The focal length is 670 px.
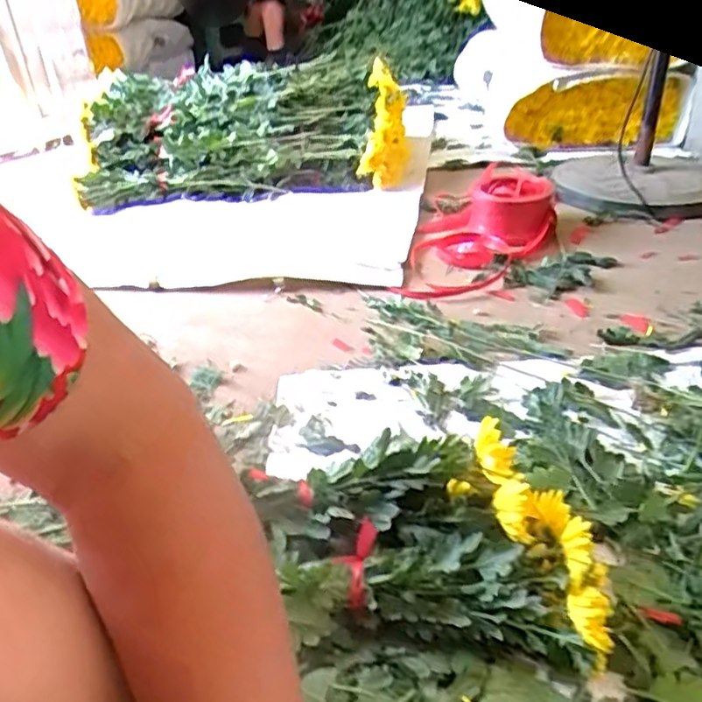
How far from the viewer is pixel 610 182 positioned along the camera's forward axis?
1407 mm

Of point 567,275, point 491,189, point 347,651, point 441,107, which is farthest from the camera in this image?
point 441,107

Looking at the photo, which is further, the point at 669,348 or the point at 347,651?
the point at 669,348

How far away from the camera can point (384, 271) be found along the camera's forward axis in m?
1.318

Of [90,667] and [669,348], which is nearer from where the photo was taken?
[90,667]

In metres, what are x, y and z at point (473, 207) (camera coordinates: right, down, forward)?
(0.246, -0.287, 1.342)

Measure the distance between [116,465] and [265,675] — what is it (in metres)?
0.105

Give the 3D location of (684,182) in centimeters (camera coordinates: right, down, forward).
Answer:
(72.1, -36.4, 145.1)

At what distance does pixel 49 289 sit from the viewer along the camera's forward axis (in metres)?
0.260

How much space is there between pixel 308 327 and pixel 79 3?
1907mm

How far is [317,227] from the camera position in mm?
1572

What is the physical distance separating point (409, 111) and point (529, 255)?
994 mm

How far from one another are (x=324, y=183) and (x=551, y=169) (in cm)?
54.2

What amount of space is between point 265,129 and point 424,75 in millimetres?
1019

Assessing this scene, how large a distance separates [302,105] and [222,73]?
0.861 feet

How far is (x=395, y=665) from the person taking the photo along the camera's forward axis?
23.80 inches

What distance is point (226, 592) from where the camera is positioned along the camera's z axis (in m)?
0.281

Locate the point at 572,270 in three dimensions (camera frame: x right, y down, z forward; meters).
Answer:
(0.403, -0.148, 1.226)

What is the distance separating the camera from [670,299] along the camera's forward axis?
45.81 inches

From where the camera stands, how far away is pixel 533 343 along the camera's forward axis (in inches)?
41.91

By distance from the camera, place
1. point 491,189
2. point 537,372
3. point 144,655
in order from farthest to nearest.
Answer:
point 491,189
point 537,372
point 144,655

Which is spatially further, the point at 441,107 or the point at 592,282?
the point at 441,107

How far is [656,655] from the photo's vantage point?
0.605 m
